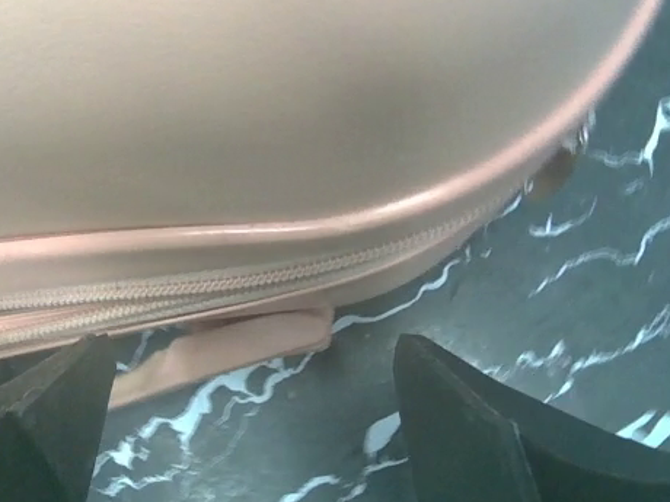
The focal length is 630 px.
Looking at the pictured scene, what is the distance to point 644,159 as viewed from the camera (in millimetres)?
263

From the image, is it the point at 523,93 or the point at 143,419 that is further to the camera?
the point at 143,419

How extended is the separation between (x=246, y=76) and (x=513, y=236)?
0.174m

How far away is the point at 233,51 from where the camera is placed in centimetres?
10.9

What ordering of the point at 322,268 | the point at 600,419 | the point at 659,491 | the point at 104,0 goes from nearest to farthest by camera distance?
1. the point at 659,491
2. the point at 104,0
3. the point at 322,268
4. the point at 600,419

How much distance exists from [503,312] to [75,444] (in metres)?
0.182

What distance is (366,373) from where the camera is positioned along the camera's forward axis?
0.835 feet

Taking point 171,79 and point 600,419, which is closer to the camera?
point 171,79

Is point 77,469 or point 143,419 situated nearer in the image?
point 77,469

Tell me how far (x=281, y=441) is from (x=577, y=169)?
0.527 feet

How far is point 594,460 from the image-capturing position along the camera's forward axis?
0.245 ft

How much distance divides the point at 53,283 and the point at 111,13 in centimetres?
6.1

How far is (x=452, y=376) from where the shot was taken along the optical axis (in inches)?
4.42

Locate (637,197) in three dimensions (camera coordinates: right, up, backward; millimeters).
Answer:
(116, 21, -260)

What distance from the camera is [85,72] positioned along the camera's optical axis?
0.346 ft

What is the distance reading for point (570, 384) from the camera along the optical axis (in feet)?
0.812

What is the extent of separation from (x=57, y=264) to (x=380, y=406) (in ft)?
0.511

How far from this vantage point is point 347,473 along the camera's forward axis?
24.7cm

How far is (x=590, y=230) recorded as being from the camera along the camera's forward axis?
259 millimetres

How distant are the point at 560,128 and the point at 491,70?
2.1 centimetres

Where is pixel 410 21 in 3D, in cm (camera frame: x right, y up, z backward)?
(1.3, 4.0, -11.2)

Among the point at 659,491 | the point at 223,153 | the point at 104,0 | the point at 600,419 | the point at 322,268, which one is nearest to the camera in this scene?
the point at 659,491

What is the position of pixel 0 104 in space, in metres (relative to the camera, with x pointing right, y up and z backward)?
(-0.059, 0.026, -0.106)
